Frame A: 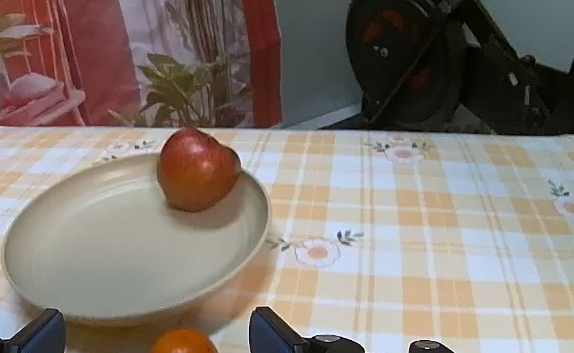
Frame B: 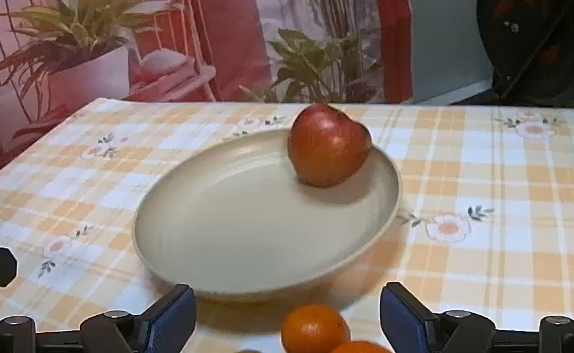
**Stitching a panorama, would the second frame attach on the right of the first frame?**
no

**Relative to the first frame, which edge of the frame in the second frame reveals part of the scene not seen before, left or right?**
left

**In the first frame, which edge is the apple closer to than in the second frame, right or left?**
left

